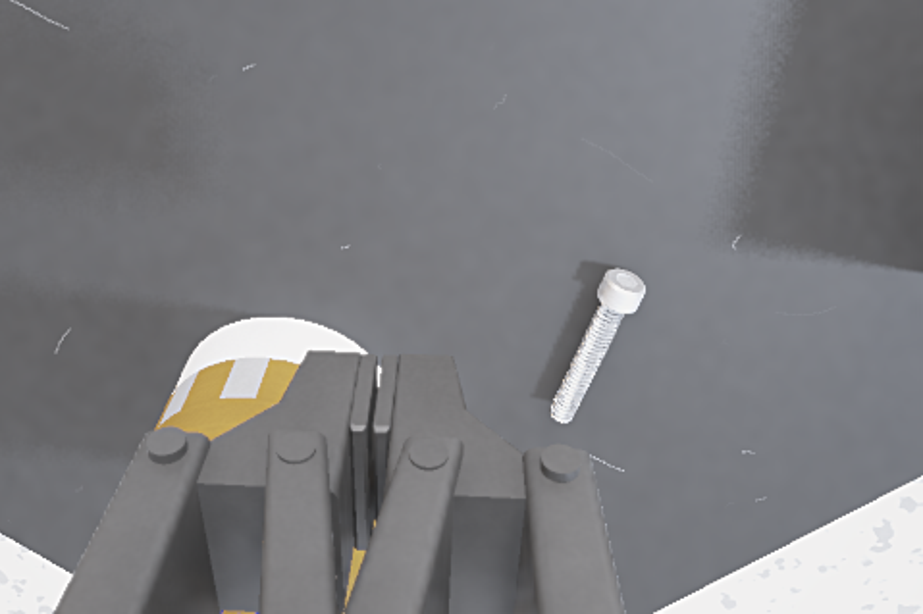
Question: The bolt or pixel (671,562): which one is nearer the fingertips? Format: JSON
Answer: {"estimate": "bolt"}

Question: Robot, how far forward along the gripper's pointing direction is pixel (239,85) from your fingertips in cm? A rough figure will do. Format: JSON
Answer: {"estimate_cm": 7}

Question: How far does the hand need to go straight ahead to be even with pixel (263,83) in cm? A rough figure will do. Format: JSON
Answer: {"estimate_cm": 7}

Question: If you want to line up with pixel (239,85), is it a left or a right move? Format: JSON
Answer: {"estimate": "left"}

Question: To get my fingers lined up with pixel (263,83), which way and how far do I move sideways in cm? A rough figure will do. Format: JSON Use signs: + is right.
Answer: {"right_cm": -3}

